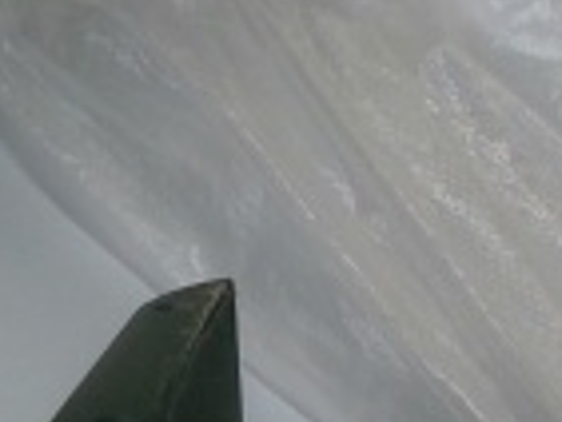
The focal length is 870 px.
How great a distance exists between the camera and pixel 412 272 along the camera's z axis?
6.62 inches

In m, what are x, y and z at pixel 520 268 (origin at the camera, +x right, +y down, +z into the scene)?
(0.046, 0.011, 0.161)

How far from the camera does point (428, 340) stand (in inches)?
6.25

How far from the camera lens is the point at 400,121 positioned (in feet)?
0.63

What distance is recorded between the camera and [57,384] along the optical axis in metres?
0.18

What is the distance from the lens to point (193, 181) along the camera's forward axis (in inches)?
7.97

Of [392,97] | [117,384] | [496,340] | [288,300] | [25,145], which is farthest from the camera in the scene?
[25,145]

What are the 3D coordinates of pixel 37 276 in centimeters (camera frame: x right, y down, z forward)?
(-5.3, 1.5, 20.2)

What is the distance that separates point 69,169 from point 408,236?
0.291 ft

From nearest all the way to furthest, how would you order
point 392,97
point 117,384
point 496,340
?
point 117,384 < point 496,340 < point 392,97

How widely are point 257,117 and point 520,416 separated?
97 millimetres

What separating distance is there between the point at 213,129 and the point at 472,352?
3.41 inches

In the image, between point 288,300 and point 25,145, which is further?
point 25,145

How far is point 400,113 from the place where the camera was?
0.19m

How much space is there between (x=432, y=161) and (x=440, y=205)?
0.038ft

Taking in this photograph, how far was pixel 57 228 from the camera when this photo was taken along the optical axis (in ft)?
0.68

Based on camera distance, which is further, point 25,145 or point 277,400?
point 25,145

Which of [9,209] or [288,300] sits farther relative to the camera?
[9,209]

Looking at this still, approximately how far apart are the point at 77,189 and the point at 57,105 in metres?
0.03

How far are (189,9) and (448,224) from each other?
0.333ft

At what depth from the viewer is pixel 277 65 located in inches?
8.45

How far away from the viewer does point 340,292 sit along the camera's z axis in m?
0.17

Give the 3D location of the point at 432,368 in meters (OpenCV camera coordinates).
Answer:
(0.028, 0.029, 0.155)
